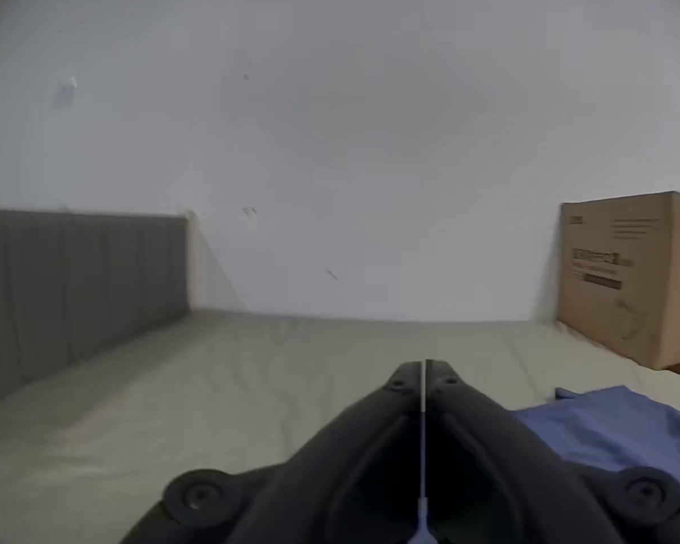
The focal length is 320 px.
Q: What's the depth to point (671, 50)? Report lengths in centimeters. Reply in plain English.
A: From where the picture was taken, point (671, 50) is about 82.9 cm away.
